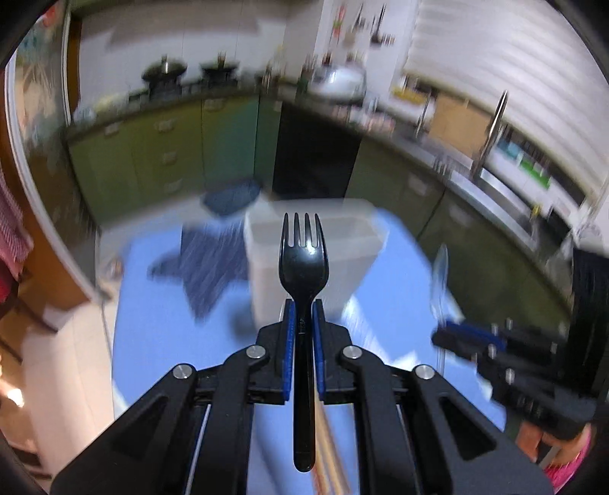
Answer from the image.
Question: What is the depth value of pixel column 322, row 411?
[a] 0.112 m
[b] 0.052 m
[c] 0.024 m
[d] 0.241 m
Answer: [d]

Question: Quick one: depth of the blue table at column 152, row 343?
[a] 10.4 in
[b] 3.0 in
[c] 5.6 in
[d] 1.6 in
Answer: [a]

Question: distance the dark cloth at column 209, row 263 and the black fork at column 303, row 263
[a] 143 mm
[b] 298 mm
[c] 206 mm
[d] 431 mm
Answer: [b]

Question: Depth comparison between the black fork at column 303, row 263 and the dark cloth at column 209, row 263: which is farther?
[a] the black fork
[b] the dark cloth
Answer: [b]

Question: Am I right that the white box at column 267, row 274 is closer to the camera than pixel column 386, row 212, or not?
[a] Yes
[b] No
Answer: [a]

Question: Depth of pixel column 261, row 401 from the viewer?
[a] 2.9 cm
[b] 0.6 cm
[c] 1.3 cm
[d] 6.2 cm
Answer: [d]

